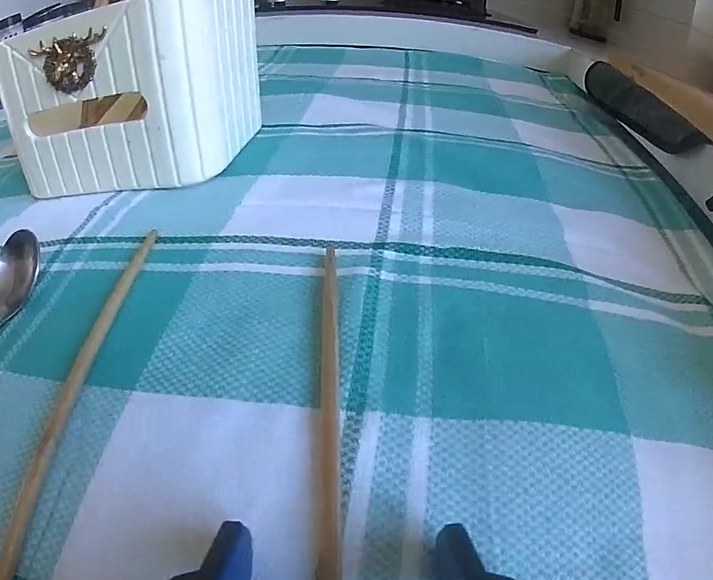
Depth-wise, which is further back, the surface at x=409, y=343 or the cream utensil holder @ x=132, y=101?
The cream utensil holder @ x=132, y=101
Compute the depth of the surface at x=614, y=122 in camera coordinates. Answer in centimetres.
44.3 cm
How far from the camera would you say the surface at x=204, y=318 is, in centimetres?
18.7 cm
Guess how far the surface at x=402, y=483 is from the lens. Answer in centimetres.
13.1 cm
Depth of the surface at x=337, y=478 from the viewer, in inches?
5.2 in
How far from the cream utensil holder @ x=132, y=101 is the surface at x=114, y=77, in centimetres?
2.0 cm
